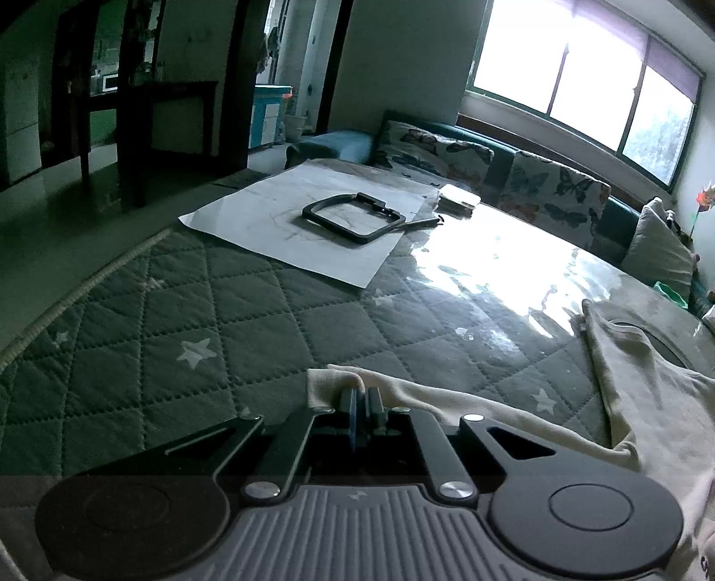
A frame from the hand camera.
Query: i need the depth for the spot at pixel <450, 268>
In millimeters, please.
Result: 334 mm
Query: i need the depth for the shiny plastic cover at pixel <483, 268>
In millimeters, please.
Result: 352 mm
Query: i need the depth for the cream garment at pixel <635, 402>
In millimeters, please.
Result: 223 mm
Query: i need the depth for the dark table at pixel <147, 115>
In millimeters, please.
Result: 1989 mm
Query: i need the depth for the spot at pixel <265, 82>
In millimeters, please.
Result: 3121 mm
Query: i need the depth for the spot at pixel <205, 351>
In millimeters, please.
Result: 191 mm
